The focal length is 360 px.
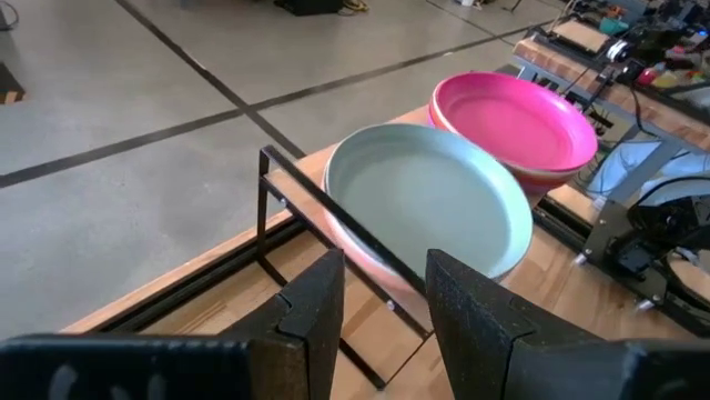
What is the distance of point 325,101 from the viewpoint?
97.07 inches

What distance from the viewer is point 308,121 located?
223.6 centimetres

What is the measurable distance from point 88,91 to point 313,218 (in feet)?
7.351

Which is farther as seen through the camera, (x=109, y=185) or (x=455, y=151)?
(x=109, y=185)

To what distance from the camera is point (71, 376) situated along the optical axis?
0.035 metres

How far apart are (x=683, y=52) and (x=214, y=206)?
194.8 centimetres

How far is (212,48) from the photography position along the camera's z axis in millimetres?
2612

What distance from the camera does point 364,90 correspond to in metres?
2.715

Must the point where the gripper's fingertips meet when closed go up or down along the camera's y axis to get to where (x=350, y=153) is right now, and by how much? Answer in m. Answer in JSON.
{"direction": "up", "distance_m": 0.064}

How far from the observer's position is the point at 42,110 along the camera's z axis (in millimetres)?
1739

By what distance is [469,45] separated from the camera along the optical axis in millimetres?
4092

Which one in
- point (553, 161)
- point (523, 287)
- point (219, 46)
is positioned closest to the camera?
point (553, 161)

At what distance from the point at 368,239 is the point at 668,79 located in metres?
1.660

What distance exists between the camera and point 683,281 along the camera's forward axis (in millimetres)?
592

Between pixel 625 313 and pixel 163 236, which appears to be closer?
pixel 625 313

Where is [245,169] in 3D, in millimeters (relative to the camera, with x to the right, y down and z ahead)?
(-555, -166, 1787)

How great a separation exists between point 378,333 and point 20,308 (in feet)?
4.213

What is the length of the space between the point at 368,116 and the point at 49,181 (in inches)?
69.17

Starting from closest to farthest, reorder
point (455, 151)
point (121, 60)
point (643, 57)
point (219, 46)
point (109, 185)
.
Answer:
point (455, 151)
point (643, 57)
point (109, 185)
point (121, 60)
point (219, 46)

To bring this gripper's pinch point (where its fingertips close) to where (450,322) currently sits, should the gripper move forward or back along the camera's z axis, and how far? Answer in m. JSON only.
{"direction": "back", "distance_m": 0.025}

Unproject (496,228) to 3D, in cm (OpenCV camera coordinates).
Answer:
(12.6, 2.3, 32.4)

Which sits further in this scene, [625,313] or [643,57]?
[643,57]

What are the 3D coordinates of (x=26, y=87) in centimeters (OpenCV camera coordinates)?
(-170.0, -59.3, 182.6)

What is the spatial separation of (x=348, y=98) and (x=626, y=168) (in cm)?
172.0

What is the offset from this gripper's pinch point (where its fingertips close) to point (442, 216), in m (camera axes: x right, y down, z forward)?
(0.067, -0.007, 0.219)

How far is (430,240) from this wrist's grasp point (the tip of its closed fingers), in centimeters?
20.9

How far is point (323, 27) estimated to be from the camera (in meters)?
3.407
